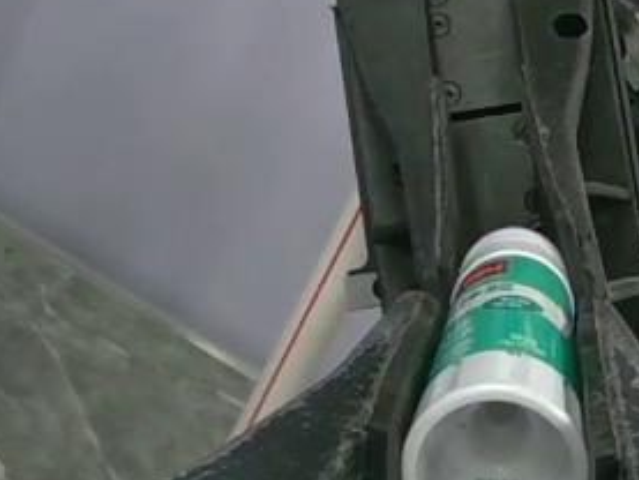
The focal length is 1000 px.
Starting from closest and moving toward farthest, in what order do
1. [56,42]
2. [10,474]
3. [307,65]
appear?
[10,474]
[307,65]
[56,42]

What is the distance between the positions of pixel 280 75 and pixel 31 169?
28.2 cm

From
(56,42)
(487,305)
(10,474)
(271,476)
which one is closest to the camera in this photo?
(271,476)

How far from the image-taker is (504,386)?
0.336 feet

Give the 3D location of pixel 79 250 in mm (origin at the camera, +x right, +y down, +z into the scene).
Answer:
(-223, 9, 1051)

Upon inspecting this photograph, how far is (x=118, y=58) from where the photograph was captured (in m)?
0.95

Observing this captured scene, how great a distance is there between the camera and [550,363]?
0.363 feet

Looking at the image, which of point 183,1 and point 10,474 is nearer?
point 10,474

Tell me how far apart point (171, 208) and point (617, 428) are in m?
0.92

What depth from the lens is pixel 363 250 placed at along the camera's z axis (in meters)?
0.49

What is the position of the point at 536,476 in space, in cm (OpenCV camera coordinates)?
(1.8, 2.0, 8.1)

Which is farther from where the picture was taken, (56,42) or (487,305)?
(56,42)

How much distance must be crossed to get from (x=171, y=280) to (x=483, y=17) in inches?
31.74

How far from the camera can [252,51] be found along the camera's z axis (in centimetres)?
90.1

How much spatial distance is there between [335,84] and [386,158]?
2.135 ft

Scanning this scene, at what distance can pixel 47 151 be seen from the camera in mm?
1021

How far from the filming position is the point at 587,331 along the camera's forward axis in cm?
12.5

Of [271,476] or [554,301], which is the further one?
[554,301]

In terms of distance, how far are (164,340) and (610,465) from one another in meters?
0.88

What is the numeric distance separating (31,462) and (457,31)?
626 mm

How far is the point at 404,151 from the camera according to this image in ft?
0.72

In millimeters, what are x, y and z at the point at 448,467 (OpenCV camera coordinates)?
(11, 19, 85)

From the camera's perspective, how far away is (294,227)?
952mm
